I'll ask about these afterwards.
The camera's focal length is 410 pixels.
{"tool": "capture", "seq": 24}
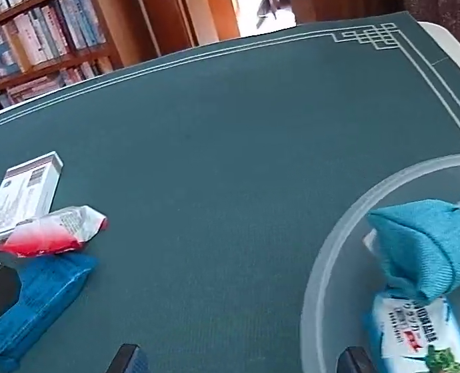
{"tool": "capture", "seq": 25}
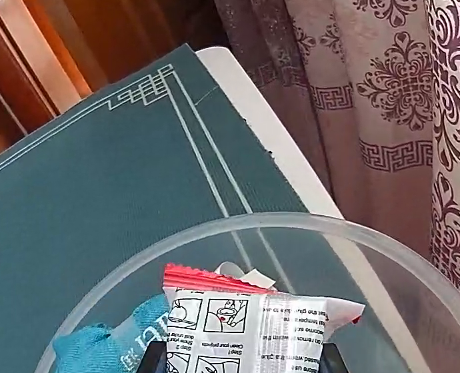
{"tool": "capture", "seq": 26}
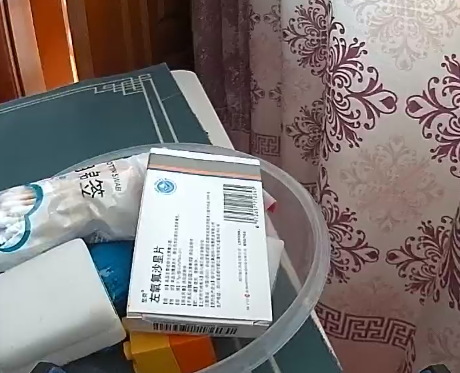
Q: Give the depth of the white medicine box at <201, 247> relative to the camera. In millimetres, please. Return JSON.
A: {"estimate_mm": 188}
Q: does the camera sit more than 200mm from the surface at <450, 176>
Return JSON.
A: {"estimate": true}
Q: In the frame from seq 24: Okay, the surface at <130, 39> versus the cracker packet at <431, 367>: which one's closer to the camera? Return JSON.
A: {"estimate": "cracker packet at <431, 367>"}
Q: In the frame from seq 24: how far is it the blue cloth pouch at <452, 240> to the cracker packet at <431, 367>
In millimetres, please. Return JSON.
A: {"estimate_mm": 57}
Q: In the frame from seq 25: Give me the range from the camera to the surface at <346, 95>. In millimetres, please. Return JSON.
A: {"estimate_mm": 688}
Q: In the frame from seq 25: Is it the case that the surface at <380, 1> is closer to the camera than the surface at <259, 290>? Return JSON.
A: {"estimate": false}
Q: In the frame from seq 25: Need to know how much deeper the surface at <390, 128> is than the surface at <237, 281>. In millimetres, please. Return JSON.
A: {"estimate_mm": 392}
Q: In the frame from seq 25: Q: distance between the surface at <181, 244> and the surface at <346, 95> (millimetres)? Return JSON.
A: {"estimate_mm": 559}
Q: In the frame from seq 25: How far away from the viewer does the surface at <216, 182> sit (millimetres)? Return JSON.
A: {"estimate_mm": 293}
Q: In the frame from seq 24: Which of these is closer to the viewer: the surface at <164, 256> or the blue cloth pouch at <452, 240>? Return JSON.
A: {"estimate": "blue cloth pouch at <452, 240>"}
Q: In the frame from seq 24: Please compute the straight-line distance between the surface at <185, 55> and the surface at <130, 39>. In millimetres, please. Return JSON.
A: {"estimate_mm": 874}
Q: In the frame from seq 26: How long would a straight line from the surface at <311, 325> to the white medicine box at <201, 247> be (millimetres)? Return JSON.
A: {"estimate_mm": 84}
